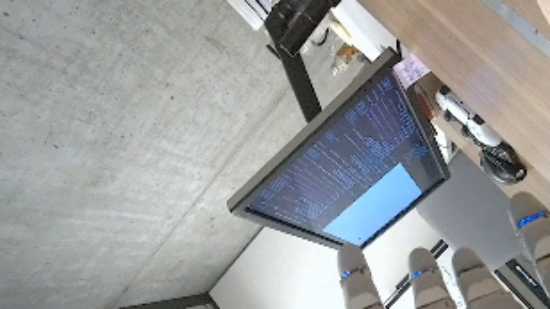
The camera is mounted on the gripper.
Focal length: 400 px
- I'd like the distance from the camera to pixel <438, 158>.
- 97.8 cm
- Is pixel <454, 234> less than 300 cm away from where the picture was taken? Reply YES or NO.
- YES
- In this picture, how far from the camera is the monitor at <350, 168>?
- 81.1 cm
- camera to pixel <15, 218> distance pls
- 135.7 cm
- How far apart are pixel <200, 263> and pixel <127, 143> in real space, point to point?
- 111.3 cm
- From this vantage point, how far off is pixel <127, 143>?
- 145.7 cm
